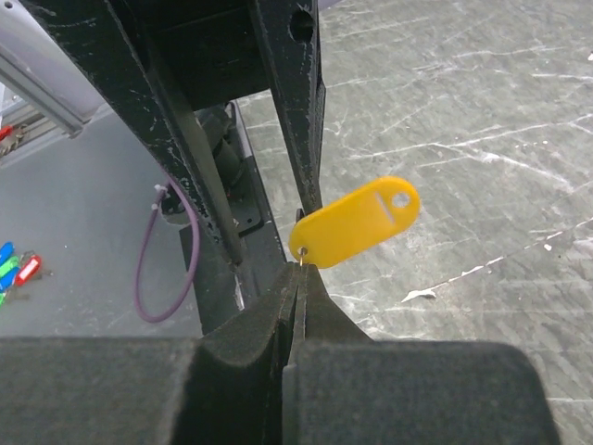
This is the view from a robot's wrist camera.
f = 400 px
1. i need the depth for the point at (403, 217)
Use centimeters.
around 13.7 cm
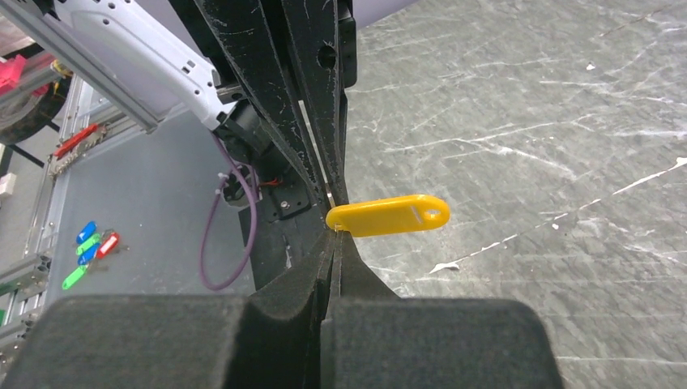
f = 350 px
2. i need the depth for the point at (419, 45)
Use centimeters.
around 62.3 cm
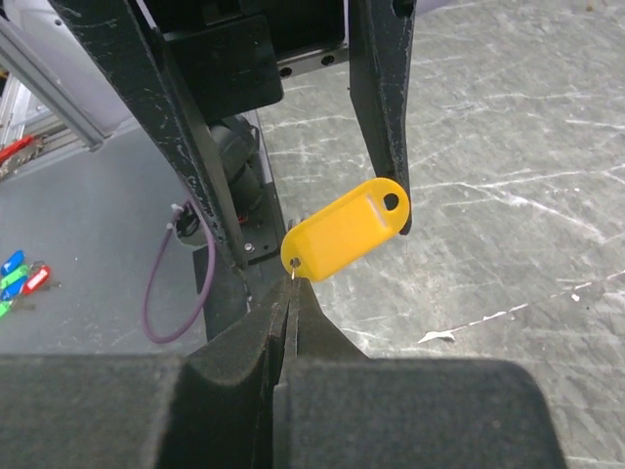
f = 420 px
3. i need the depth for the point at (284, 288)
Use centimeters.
around 12.8 cm
